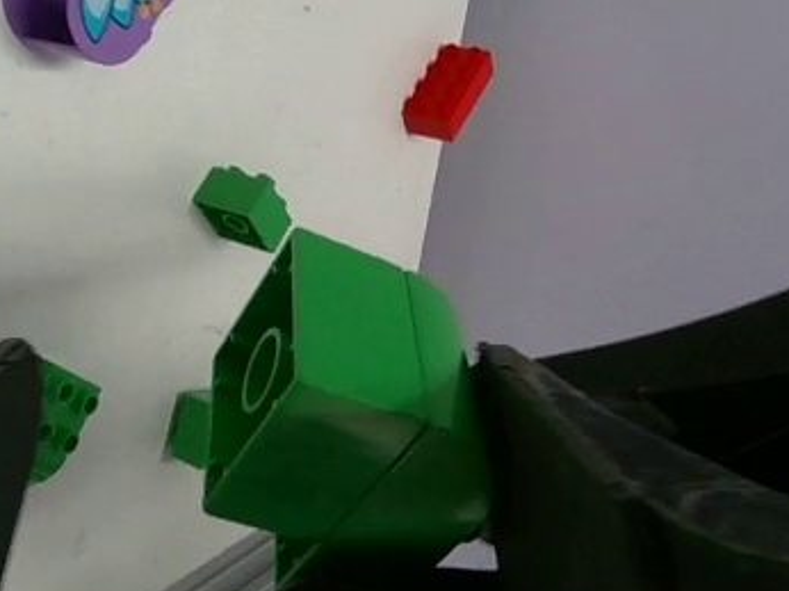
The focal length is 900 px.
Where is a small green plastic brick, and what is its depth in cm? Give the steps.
Pixel: (245, 208)
Endpoints: (197, 193), (289, 219)
Apparent span = sqrt((289 - 197)**2 + (219 - 193)**2) = 96 px
Actual span ~ 4.3 cm
Distance from the camera = focal length * actual span / apparent span = 900 * 4.3 / 96 = 40.3 cm
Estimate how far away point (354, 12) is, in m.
0.471
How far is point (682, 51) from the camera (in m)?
0.573
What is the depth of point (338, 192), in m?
0.507
